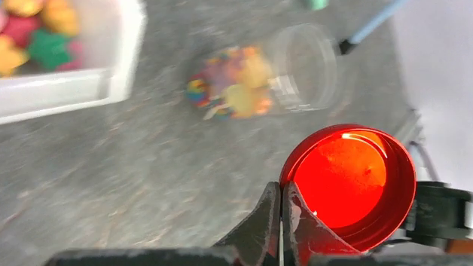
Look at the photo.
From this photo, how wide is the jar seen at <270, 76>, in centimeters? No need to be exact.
The physical width of the jar seen at <270, 76> comes out to 6 cm.
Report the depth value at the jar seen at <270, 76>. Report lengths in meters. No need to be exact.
The range from the camera to the jar seen at <270, 76> is 0.23 m.
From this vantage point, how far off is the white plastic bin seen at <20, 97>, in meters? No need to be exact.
The depth of the white plastic bin seen at <20, 97> is 0.17 m.
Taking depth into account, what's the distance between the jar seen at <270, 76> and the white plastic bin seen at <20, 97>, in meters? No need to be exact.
The distance of the jar seen at <270, 76> from the white plastic bin seen at <20, 97> is about 0.14 m.
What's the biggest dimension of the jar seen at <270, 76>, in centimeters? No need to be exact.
Lengthwise, the jar seen at <270, 76> comes in at around 13 cm.
